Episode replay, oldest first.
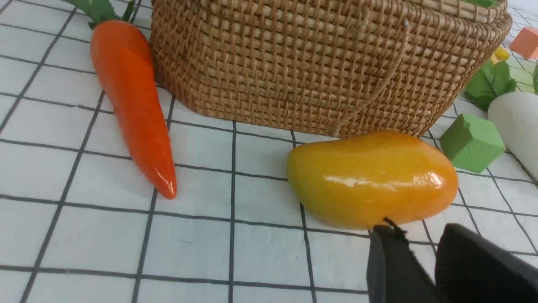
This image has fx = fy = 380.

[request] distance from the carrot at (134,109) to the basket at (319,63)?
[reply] 13.2 centimeters.
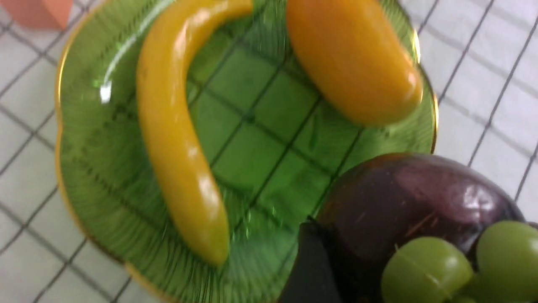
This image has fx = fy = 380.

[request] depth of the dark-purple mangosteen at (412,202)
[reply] 9.7 centimeters.
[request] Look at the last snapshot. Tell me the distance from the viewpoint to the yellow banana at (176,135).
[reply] 22.5 centimeters.
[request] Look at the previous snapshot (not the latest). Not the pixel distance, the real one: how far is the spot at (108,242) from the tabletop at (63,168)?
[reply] 6.2 centimeters.
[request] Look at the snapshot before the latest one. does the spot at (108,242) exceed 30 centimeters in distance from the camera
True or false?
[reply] False.
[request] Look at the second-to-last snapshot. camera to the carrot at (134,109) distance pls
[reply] 26.1 centimeters.
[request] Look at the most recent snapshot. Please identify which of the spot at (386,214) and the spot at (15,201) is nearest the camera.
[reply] The spot at (386,214).
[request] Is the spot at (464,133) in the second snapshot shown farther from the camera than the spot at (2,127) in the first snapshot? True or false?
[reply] True.
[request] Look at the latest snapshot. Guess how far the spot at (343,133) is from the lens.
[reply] 26.1 centimeters.
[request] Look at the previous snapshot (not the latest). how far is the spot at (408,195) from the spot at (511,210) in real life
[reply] 16.7 centimeters.
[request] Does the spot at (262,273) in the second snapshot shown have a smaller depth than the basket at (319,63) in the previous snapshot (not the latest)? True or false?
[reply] True.
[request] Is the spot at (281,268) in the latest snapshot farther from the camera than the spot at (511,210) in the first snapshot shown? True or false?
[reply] False.
